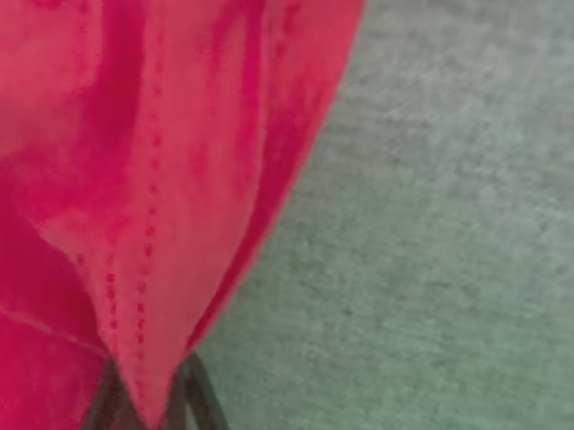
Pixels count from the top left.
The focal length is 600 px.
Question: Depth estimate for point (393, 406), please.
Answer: Around 9.9 centimetres

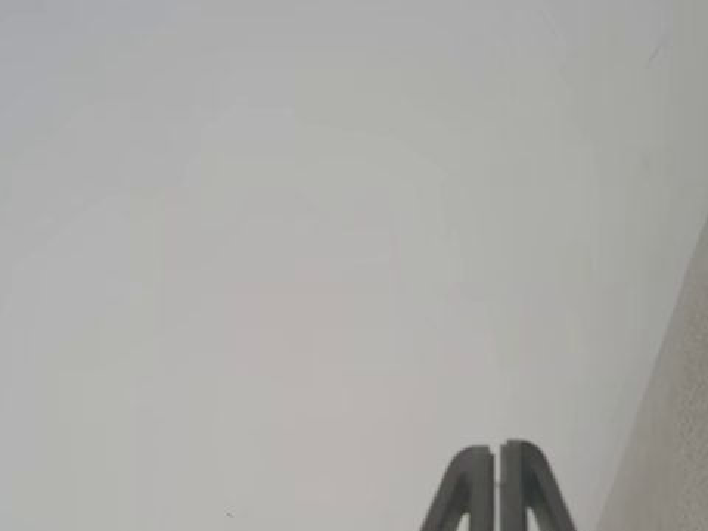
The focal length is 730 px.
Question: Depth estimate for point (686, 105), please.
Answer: Around 54.7 centimetres

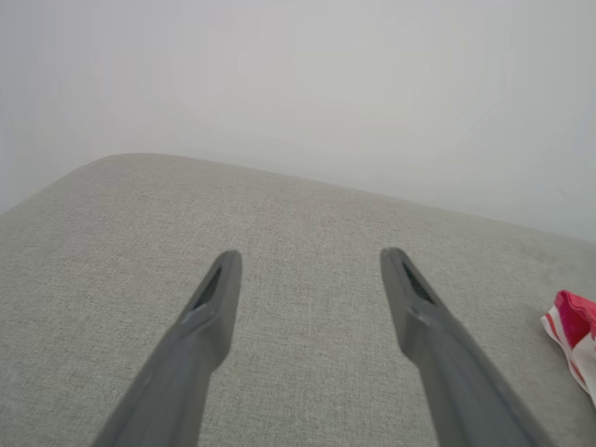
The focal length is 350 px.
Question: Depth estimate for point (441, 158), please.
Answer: Around 62.4 centimetres

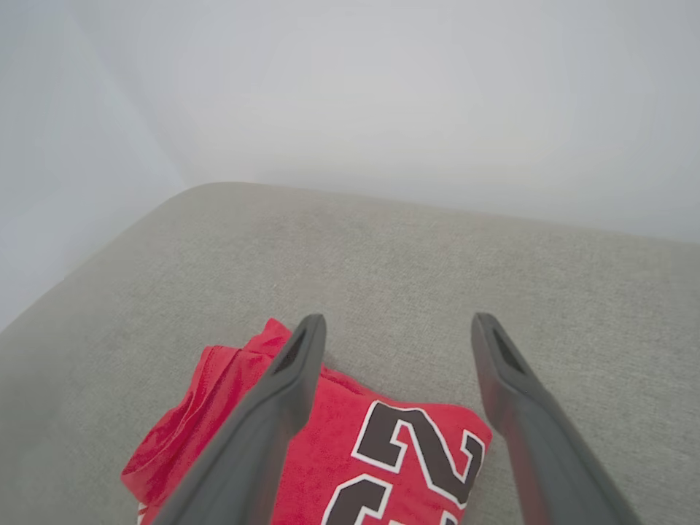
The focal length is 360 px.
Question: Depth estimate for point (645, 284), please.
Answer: Around 29.1 centimetres

